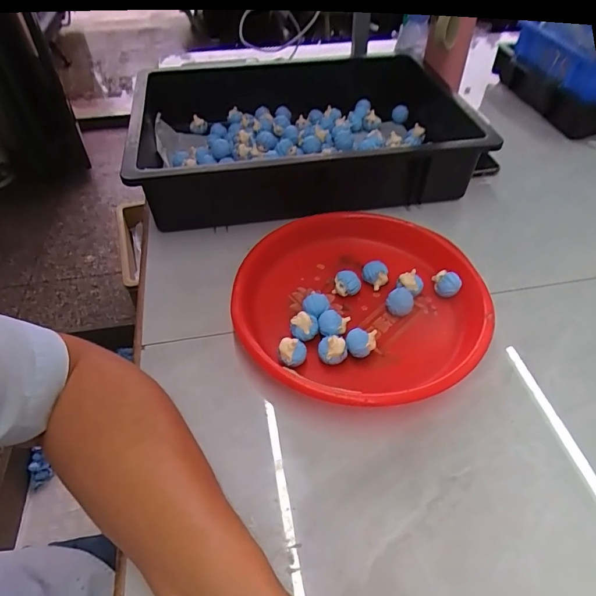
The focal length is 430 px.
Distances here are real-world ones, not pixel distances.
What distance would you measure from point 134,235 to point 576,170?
1.193 m

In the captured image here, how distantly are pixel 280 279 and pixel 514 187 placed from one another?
0.374 meters

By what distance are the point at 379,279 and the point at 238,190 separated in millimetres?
193

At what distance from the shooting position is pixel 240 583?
0.231m

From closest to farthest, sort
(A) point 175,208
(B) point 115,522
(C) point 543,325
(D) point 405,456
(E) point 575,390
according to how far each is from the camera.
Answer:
1. (B) point 115,522
2. (D) point 405,456
3. (E) point 575,390
4. (C) point 543,325
5. (A) point 175,208

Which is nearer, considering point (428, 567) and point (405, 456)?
point (428, 567)

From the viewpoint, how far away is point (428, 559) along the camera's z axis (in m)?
0.307

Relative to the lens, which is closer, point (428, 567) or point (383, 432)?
point (428, 567)

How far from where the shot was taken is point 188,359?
16.75 inches

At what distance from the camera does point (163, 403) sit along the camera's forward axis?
12.86 inches

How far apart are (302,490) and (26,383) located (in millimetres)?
214

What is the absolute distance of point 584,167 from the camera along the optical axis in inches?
25.31

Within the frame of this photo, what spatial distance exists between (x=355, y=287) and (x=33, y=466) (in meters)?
1.002

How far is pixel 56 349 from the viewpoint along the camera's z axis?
1.058ft

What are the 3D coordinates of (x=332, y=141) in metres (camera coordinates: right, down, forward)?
(0.051, -0.230, 0.632)

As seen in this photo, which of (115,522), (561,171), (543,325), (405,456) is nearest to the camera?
(115,522)

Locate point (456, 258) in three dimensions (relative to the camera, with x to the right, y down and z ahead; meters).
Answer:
(0.171, -0.043, 0.466)

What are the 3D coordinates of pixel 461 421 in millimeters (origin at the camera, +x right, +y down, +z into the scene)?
(144, 108, 378)

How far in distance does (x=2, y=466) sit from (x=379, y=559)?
3.707 feet

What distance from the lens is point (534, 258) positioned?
1.705 feet

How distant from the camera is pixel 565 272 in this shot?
1.657ft

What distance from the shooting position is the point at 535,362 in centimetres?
41.7

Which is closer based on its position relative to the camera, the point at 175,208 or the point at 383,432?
the point at 383,432
